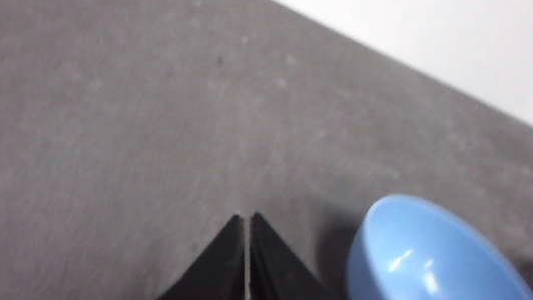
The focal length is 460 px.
Q: hmm, the blue bowl at <447, 280>... left of my hand or right?
A: right
Q: Up or down in the image to point at the blue bowl at <447, 280>?
A: down
Q: What distance along the pointing axis separates the jaws from the blue bowl at <447, 280>? In inches, please. Round it.
A: 6
